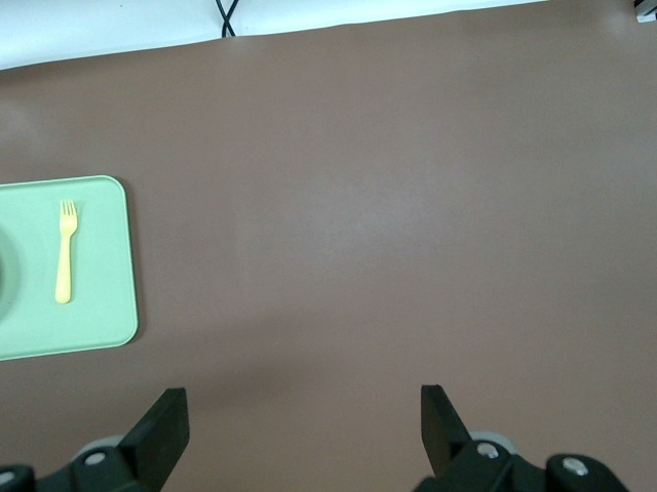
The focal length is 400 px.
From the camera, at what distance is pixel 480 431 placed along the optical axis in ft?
2.092

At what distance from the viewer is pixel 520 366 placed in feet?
2.122

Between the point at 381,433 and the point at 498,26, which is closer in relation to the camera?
the point at 381,433

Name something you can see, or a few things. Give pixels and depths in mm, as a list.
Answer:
- fork (66, 252): 607 mm

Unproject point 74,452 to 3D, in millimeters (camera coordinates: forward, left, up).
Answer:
(599, 390, -312)

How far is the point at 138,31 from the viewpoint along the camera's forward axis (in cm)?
62.4

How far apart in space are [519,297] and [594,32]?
47.8 cm

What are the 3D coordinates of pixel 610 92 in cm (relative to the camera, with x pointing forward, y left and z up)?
(67.6, -48.0, 26.7)

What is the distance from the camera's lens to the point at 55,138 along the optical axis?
618 millimetres

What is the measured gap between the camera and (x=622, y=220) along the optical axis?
26.29 inches

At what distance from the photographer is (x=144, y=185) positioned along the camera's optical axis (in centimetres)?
62.3

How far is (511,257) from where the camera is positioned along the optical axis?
65.4 centimetres

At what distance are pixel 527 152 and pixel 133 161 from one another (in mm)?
642

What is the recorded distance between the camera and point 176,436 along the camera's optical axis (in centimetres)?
13.7

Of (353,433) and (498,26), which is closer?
(353,433)

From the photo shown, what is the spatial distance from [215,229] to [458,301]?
408mm

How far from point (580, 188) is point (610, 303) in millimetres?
201
